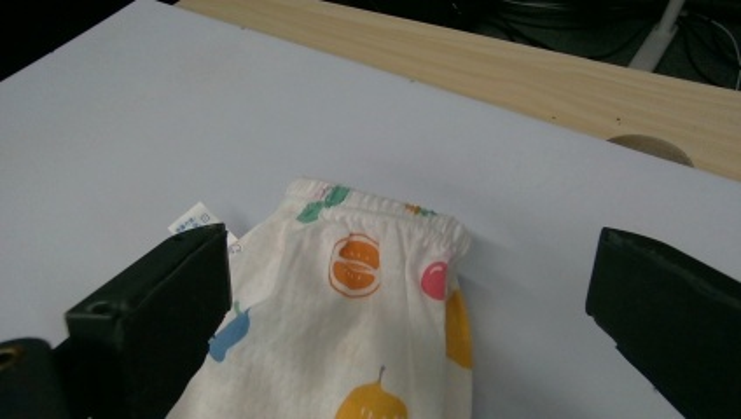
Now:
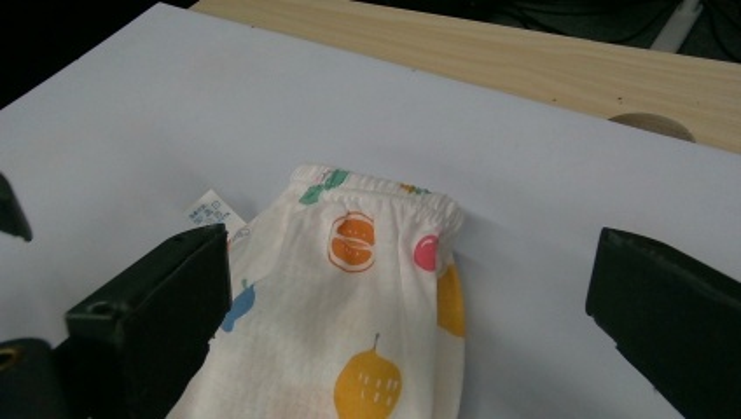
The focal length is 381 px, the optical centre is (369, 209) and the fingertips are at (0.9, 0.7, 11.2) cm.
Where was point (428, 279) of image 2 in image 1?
[437, 307]
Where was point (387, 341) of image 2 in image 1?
[392, 374]
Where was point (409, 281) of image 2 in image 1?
[417, 310]
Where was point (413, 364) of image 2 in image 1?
[420, 398]
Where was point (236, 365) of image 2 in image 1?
[228, 398]
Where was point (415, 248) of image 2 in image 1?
[422, 275]
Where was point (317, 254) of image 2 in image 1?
[317, 277]
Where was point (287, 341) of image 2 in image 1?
[283, 371]
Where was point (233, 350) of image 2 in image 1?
[224, 381]
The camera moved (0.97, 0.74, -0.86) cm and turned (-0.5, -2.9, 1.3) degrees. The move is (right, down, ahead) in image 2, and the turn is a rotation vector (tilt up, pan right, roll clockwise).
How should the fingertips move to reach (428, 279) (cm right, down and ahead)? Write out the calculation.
Match in image 1: (437, 307)
Lens distortion: small
Corrected for the turn = (437, 307) rotated by (0.5, 2.9, -1.3) degrees = (459, 303)
Disparity in x = 459 − 428 = 31 px
Pixels from centre = 459 − 369 = 90 px
Depth = (focal length × move right − pixels from centre × move ahead) ÷ disparity = (381 × 0.97 − 90 × (-0.86)) ÷ 31 = (369.57 − (-77.4)) ÷ 31 = 446.97 ÷ 31 = 14.4 cm
Right of the camera = (x − centre x) × depth ÷ focal length = (428 − 369) × 14.4 ÷ 381 = 2.2 cm
Down from the camera = (y − centre y) × depth ÷ focal length = (279 − 209) × 14.4 ÷ 381 = 2.6 cm
From the fingertips = (right, down, depth) − fingertips = (2.2, 2.6, 14.4) − (0.9, 0.7, 11.2) = (1.3, 1.9, 3.2) cm
Between the fingers? no
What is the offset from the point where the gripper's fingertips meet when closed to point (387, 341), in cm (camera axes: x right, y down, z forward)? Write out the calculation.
Match in image 1: (392, 374)
Lens distortion: small
Corrected for the turn = (392, 374) rotated by (0.5, 2.9, -1.3) degrees = (415, 370)
Disparity in y = 370 − 341 = 29 px
Pixels from centre = 370 − 209 = 161 px
Depth = (focal length × move down − pixels from centre × move ahead) ÷ disparity = (381 × 0.74 − 161 × (-0.86)) ÷ 29 = (281.94 − (-138.46)) ÷ 29 = 420.4 ÷ 29 = 14.5 cm
Right of the camera = (x − centre x) × depth ÷ focal length = (387 − 369) × 14.5 ÷ 381 = 0.7 cm
Down from the camera = (y − centre y) × depth ÷ focal length = (341 − 209) × 14.5 ÷ 381 = 5.0 cm
From the fingertips = (right, down, depth) − fingertips = (0.7, 5.0, 14.5) − (0.9, 0.7, 11.2) = (-0.2, 4.3, 3.3) cm
Between the fingers? no
